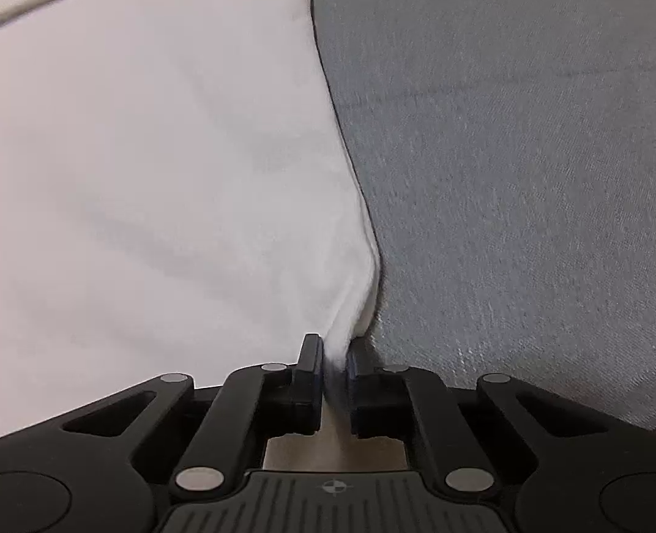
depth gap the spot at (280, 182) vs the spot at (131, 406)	4.3in.
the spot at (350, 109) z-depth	8.0in.
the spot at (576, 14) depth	8.3in.
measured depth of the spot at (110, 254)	7.5in.
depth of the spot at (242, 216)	7.5in.
